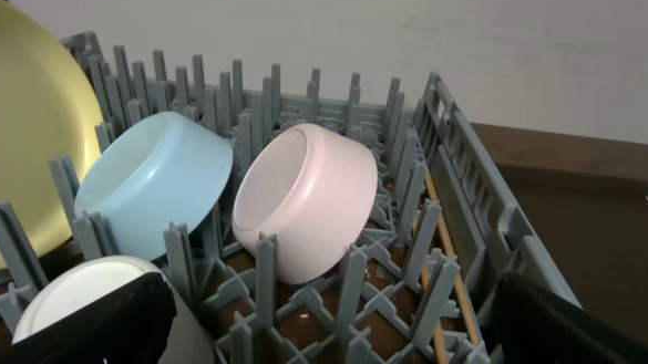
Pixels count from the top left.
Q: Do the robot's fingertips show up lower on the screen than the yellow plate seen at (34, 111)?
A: Yes.
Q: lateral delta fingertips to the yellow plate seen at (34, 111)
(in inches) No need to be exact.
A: 9 inches left.
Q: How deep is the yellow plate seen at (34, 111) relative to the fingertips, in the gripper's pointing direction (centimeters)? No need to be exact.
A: 20 centimeters.
